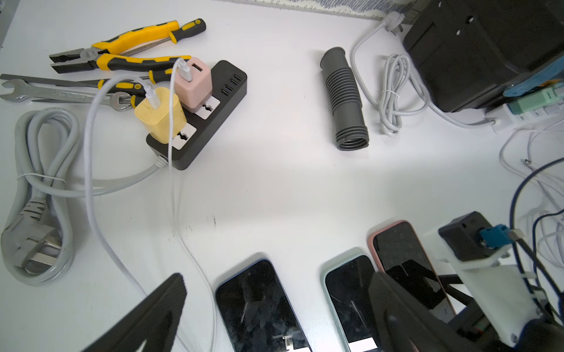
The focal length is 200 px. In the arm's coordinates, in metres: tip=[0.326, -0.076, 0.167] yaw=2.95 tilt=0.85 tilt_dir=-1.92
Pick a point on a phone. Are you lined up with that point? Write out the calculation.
Phone: at (263, 328)
Spot straight below the gripper: (256, 265)
Error right in the image ≈ 0.009 m
Error up in the image ≈ -0.059 m
Image right, in the arm's axes = (cos(yaw), sin(yaw)) = (cos(2.95), sin(2.95)) = (-0.982, 0.190)
Image up, in the arm's axes = (-sin(yaw), cos(yaw)) = (-0.190, -0.982)
Move = error right × image right + error up × image up = 0.009 × (-0.982, 0.190) + (-0.059) × (-0.190, -0.982) = (0.002, 0.060) m
New position = tip + move = (0.326, -0.076) + (0.002, 0.060) = (0.328, -0.016) m
Distance to move = √(0.002² + 0.060²) = 0.060 m
Lined up (within 0.02 m)? 0.060 ≥ 0.02, so no
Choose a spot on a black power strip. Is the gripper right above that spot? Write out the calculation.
Black power strip: at (228, 77)
Spot straight below the gripper: (256, 265)
Error right in the image ≈ -0.050 m
Error up in the image ≈ 0.234 m
Image right, in the arm's axes = (cos(yaw), sin(yaw)) = (cos(2.95), sin(2.95)) = (-0.982, 0.190)
Image up, in the arm's axes = (-sin(yaw), cos(yaw)) = (-0.190, -0.982)
Move = error right × image right + error up × image up = -0.050 × (-0.982, 0.190) + 0.234 × (-0.190, -0.982) = (0.005, -0.239) m
New position = tip + move = (0.326, -0.076) + (0.005, -0.239) = (0.331, -0.315) m
Distance to move = √(0.005² + (-0.239)²) = 0.239 m
Lined up (within 0.02 m)? 0.239 ≥ 0.02, so no
